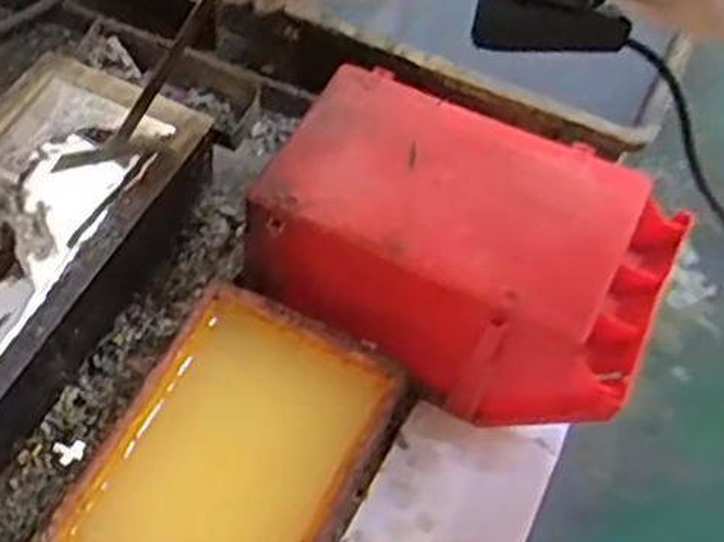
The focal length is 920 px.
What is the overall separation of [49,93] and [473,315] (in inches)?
12.69

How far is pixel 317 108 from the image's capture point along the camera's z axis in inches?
23.27

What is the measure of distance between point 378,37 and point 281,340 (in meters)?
0.278

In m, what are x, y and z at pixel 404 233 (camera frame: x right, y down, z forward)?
(0.022, -0.021, 0.536)

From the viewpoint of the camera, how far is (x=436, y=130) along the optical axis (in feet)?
1.905

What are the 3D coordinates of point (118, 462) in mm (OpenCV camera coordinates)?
(-133, 105, 490)

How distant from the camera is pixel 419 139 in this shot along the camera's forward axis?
22.75 inches

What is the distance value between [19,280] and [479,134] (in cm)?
29.3

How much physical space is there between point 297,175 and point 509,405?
0.187 metres

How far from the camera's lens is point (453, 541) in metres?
0.554

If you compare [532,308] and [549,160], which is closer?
[532,308]

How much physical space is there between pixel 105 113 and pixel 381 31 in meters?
0.223

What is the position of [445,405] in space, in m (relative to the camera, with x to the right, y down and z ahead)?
(0.051, 0.085, 0.601)

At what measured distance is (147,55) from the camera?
654 millimetres

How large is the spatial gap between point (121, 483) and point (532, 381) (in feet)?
0.784

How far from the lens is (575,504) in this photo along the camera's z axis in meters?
1.567

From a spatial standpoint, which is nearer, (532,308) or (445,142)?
(532,308)

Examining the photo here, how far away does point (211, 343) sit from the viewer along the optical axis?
534 mm

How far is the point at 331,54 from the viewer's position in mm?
782

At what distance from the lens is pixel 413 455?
0.587 meters
